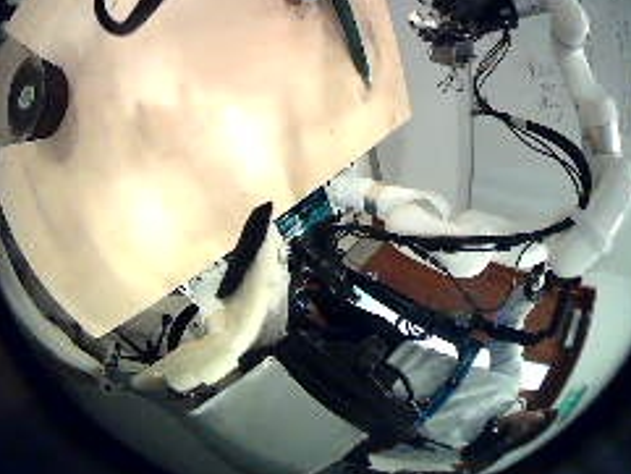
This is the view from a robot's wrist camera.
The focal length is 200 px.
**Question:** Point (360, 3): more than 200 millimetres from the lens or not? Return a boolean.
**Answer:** True

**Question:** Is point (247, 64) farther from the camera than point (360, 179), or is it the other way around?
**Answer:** Point (360, 179)

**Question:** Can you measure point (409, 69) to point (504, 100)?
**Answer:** 551 millimetres

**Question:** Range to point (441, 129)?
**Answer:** 897 millimetres

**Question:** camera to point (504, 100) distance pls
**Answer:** 513 millimetres

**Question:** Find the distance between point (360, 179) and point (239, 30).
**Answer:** 456 millimetres

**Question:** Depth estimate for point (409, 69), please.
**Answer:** 735 millimetres

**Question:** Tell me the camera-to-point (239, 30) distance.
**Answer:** 204 millimetres

